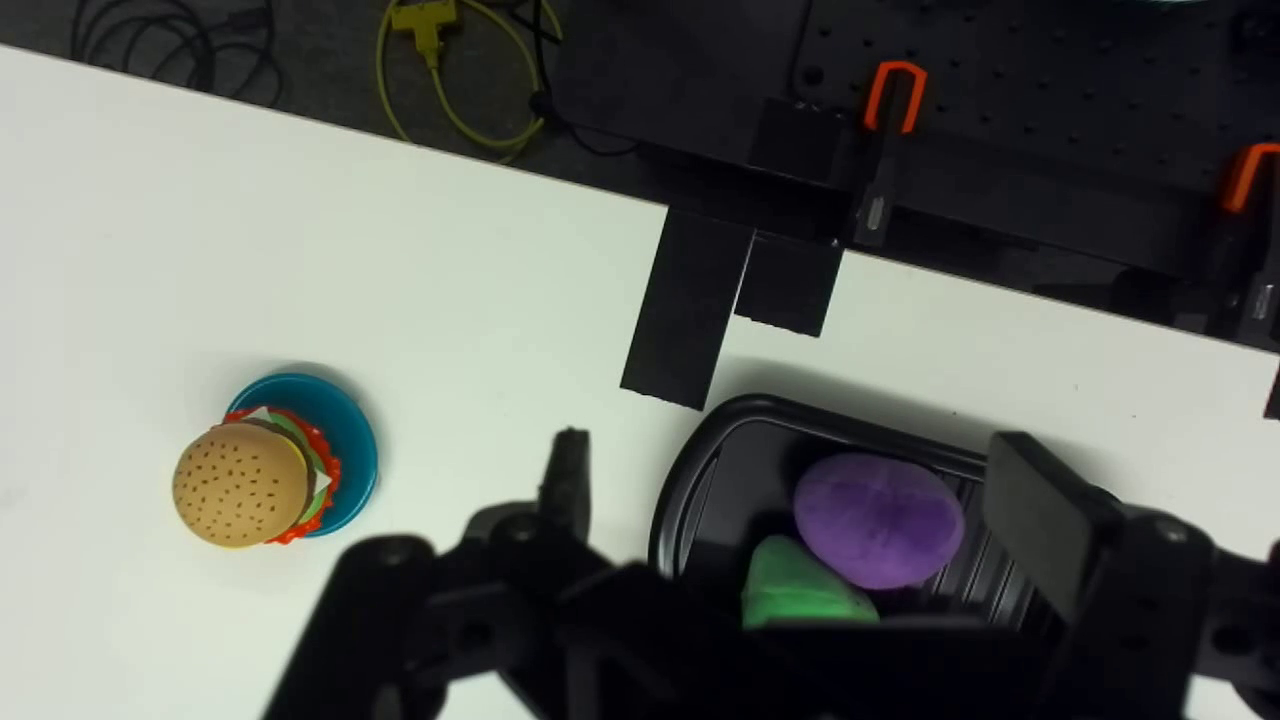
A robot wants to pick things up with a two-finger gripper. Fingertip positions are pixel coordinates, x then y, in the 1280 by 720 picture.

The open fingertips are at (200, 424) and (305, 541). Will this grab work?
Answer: Yes

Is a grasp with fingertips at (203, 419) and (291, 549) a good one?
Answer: Yes

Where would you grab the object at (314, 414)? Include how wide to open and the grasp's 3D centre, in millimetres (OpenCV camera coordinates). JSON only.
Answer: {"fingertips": [[224, 410], [284, 548]], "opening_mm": 85, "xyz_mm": [-220, 66, 416]}

